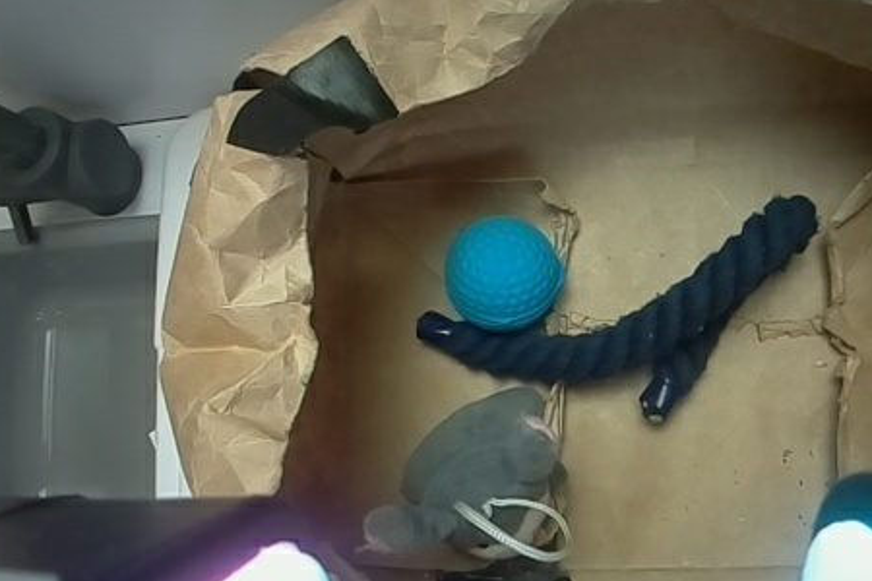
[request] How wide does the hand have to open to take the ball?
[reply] 4.2 cm
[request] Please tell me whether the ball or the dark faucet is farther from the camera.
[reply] the dark faucet
